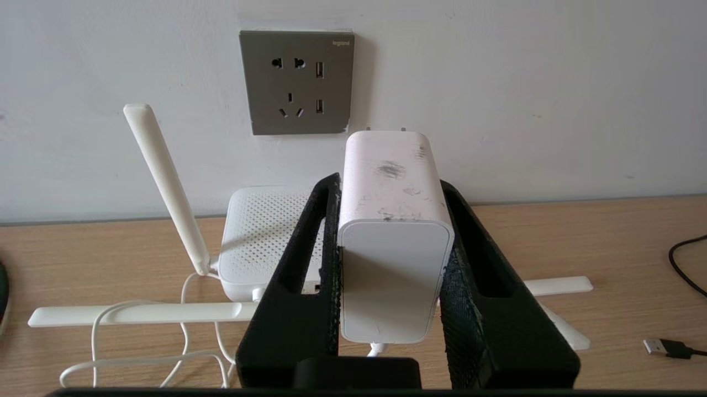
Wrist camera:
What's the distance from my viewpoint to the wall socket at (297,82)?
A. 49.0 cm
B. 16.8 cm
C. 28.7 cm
C. 28.7 cm
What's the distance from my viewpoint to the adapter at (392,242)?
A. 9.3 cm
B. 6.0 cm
A. 9.3 cm
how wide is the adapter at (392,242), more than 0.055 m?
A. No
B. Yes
A. No
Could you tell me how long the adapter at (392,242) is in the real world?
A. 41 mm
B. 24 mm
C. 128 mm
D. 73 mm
D. 73 mm
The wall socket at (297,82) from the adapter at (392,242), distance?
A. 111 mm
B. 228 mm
B. 228 mm
